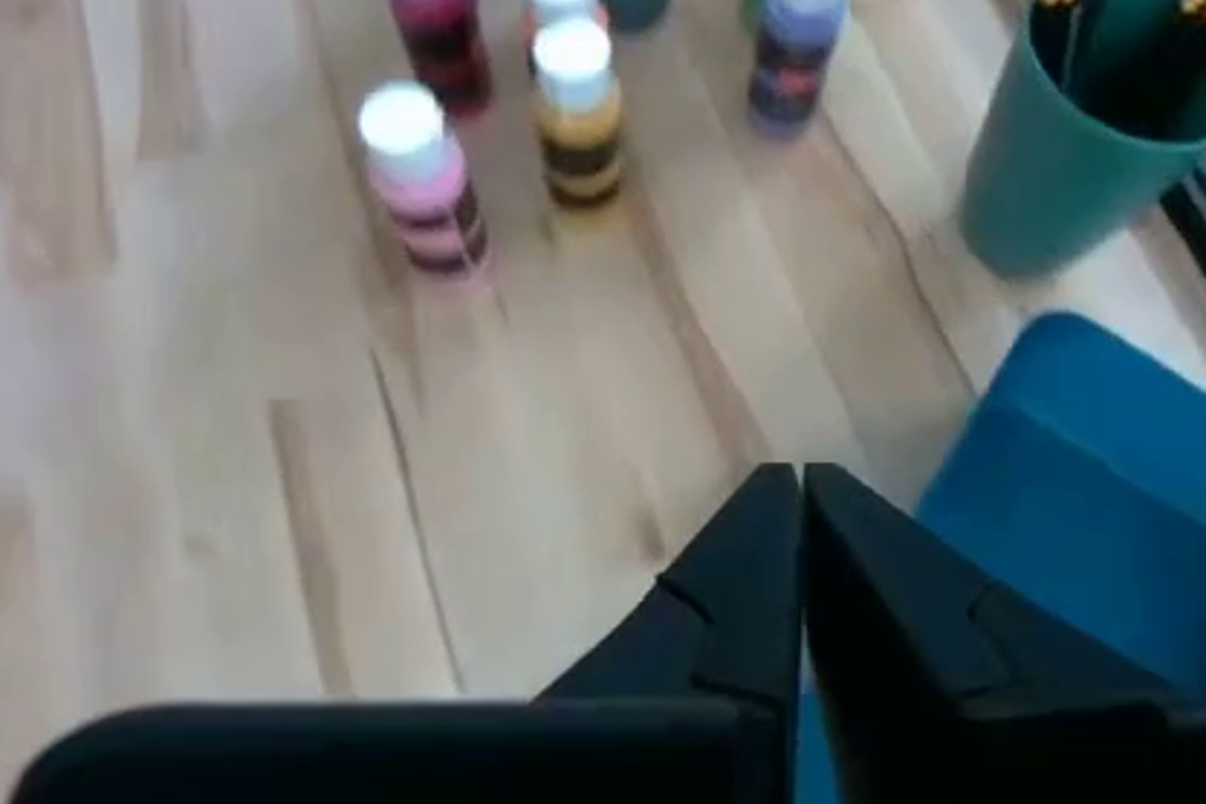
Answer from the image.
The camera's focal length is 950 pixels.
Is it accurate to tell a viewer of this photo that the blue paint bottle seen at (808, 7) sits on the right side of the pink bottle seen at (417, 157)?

Yes.

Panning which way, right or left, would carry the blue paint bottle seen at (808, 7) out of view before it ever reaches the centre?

Left.

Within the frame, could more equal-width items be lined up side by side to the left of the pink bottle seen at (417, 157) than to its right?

No.

